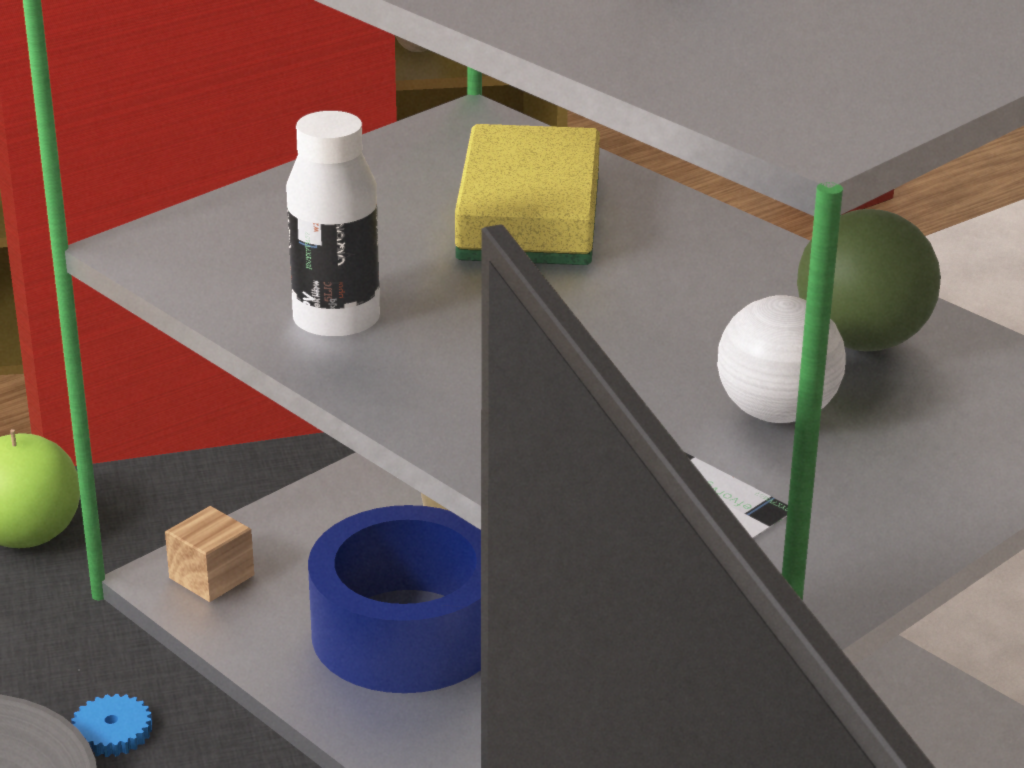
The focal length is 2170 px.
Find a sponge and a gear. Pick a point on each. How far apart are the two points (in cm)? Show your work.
Sponge: at (530, 191), depth ≈ 110.8 cm
Gear: at (114, 724), depth ≈ 112.2 cm
Difference in the image plane ≈ 34.9 cm
Depth difference = 112.2 − 110.8 = 1.4 cm
Total distance = √(difference in the image plane² + depth difference²) = √(34.9² + 1.4²) = 34.9 cm
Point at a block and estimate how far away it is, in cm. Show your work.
Position in the image: (210, 553)
Opposite edges: (169, 577), (251, 530)
Span in the image = √((251 − 169)² + (577 − 530)²) = 95 px
Real span ≈ 5.5 cm
Depth = focal length × real span ÷ span in the image = 2170 × 5.5 ÷ 95 = 125.6 cm
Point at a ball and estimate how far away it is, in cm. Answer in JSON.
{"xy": [773, 358], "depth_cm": 94.0}
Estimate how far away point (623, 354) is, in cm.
102.5
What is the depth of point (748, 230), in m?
1.135
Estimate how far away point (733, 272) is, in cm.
109.6
